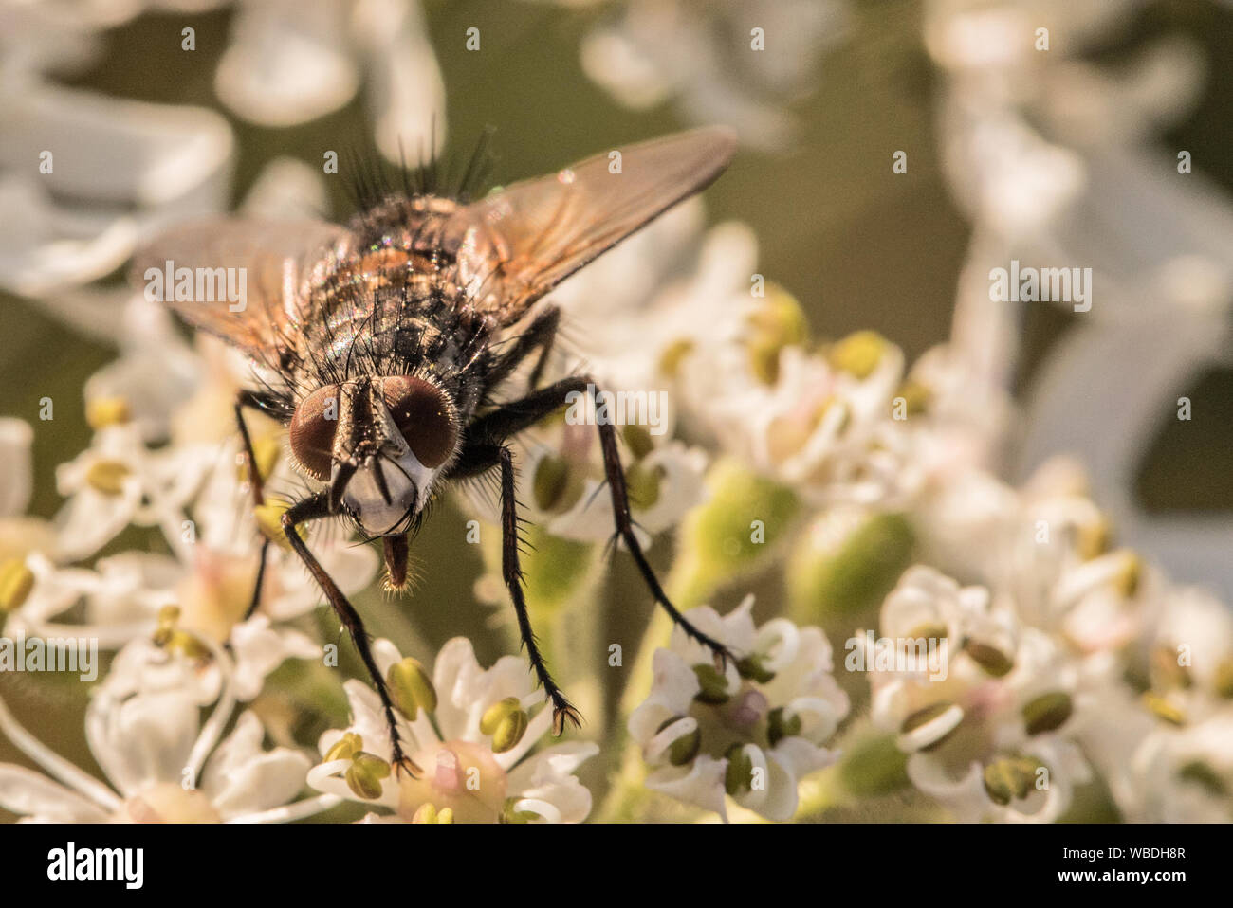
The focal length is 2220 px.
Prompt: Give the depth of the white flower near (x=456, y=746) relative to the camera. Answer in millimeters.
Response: 38

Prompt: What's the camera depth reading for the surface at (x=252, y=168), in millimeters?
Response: 51

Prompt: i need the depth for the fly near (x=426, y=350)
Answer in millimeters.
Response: 37

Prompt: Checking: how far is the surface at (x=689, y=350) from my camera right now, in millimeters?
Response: 45

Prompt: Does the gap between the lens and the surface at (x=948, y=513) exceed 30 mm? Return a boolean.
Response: true

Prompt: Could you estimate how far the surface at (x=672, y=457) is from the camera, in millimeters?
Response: 41

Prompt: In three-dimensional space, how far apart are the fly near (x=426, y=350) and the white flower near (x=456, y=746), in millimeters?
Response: 7

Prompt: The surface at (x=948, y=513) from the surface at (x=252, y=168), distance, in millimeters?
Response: 18

